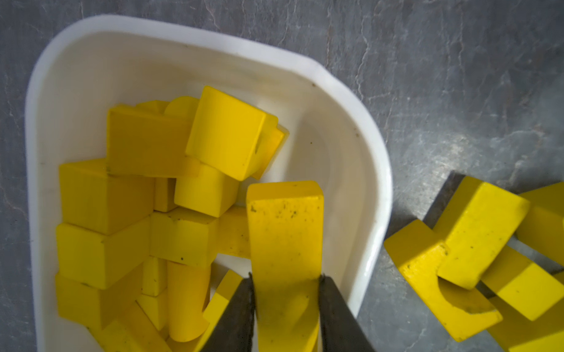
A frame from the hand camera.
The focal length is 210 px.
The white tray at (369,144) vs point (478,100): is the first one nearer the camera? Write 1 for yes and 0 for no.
1

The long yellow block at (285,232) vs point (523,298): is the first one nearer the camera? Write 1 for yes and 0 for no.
1

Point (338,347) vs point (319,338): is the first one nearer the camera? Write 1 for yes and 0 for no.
1

